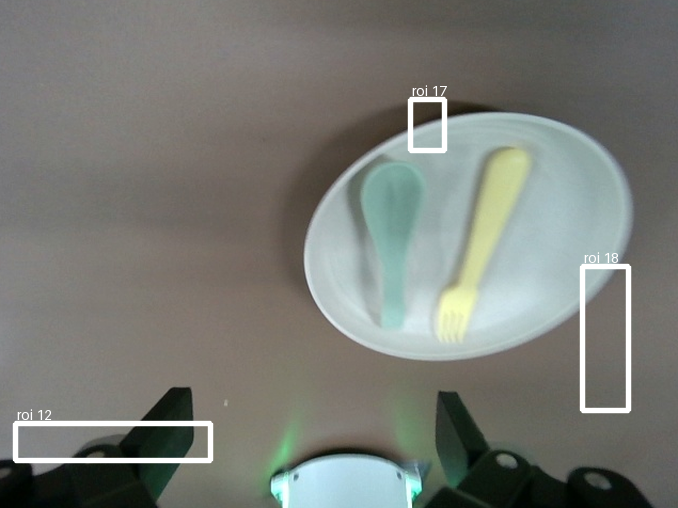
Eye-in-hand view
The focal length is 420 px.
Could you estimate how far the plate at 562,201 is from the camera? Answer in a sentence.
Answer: The estimated depth of the plate at 562,201 from the camera is 10.3 inches.
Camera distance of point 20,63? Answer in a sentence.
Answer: In camera coordinates, point 20,63 has a depth of 8.1 inches.
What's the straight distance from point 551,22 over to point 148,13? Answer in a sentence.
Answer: In the real scene, point 551,22 and point 148,13 are separated by 7.6 inches, point to point.
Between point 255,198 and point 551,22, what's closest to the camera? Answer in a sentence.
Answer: The nearer to the camera, of point 255,198 and point 551,22, is point 551,22.
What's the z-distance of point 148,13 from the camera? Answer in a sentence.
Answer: By my estimate, point 148,13 is 7.6 inches from the camera.
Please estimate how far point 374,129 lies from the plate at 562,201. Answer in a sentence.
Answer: The estimated distance from the plate at 562,201 to point 374,129 is 5.2 inches.
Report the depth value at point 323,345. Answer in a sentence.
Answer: By my estimate, point 323,345 is 13.8 inches from the camera.
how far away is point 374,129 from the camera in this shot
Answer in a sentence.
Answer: Point 374,129 sits 9.1 inches from the camera.
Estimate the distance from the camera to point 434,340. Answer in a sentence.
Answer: The estimated depth of point 434,340 from the camera is 13.1 inches.
